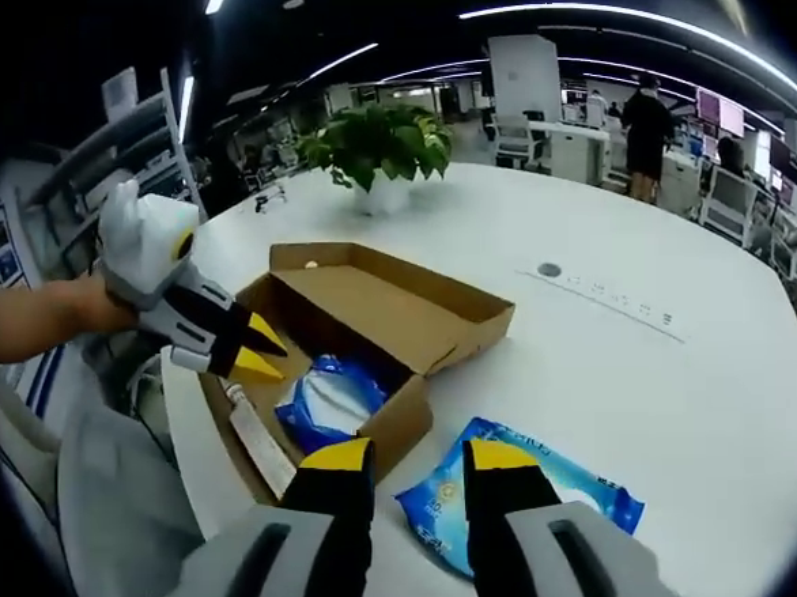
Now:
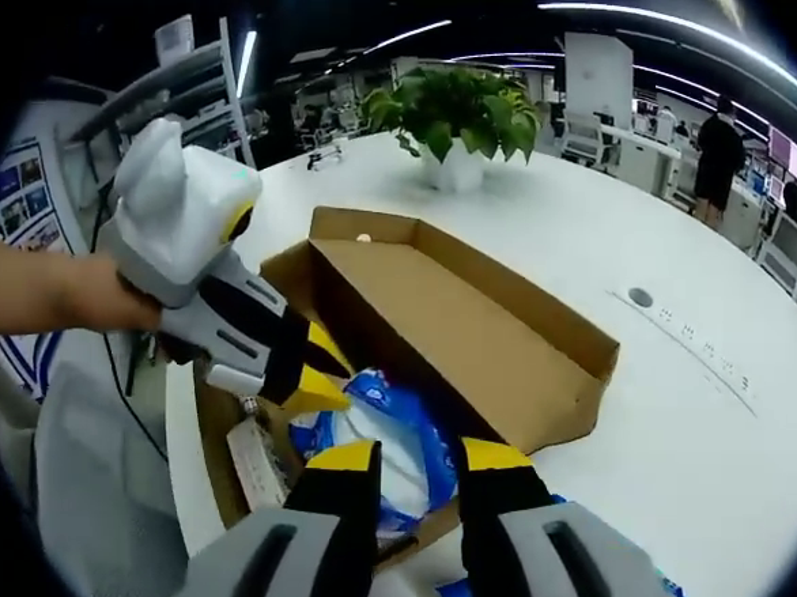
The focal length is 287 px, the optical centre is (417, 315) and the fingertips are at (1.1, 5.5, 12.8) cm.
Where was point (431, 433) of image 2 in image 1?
[372, 383]
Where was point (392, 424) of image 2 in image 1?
[342, 382]
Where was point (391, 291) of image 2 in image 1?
[334, 298]
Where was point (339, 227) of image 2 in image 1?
[292, 259]
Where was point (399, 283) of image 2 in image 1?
[340, 292]
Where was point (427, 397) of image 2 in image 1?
[366, 361]
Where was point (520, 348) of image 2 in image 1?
[435, 322]
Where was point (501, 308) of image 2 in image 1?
[424, 299]
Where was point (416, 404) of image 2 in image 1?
[359, 368]
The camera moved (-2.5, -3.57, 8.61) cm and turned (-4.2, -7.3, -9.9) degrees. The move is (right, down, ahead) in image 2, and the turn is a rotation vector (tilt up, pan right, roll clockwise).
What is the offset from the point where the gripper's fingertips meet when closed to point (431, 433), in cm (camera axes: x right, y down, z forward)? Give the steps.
Same point in image 1: (372, 383)
Lens distortion: small
Without the rotation = (372, 383) rotated by (4.2, 7.3, 9.9) degrees = (400, 355)
Parallax in y = 355 - 433 = -78 px
Pixels from centre = 355 - 315 = 40 px
Depth = (focal length * move down - pixels from centre * move ahead) / parallax = (287 * (-3.57) - 40 * 8.61) / (-78) = (-1024.59 - 344.4) / (-78) = -1368.99 / (-78) = 17.6 cm
Right of the camera ≈ 1.0 cm
Down from the camera ≈ 7.7 cm
From the fingertips = (right, down, depth) - fingertips = (1.0, 7.7, 17.6) - (1.1, 5.5, 12.8) = (-0.1, 2.2, 4.8) cm
Would the fingertips close on that exact spot? no
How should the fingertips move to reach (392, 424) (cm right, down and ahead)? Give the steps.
Same point in image 1: (342, 382)
Lens distortion: small
Without the rotation = (342, 382) rotated by (4.2, 7.3, 9.9) degrees = (372, 349)
Parallax in y = 349 - 424 = -75 px
Pixels from centre = 349 - 315 = 34 px
Depth = (focal length * move down - pixels from centre * move ahead) / parallax = (287 * (-3.57) - 34 * 8.61) / (-75) = (-1024.59 - 292.74) / (-75) = -1317.33 / (-75) = 17.6 cm
Right of the camera ≈ -1.6 cm
Down from the camera ≈ 7.1 cm
From the fingertips = (right, down, depth) - fingertips = (-1.6, 7.1, 17.6) - (1.1, 5.5, 12.8) = (-2.7, 1.6, 4.8) cm
Would the fingertips close on that exact spot? no
